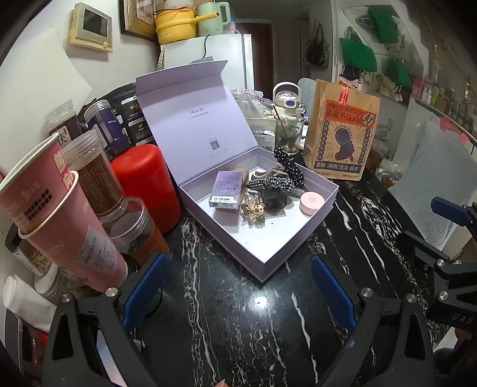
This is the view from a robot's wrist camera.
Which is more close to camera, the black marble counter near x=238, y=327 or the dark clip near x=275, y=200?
The black marble counter.
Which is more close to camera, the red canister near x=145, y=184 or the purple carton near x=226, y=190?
The red canister.
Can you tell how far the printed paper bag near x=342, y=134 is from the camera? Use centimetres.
34.2 centimetres.
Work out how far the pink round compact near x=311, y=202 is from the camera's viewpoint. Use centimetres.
33.4 centimetres.
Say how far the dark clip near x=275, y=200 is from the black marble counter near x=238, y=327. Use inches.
8.7 inches.
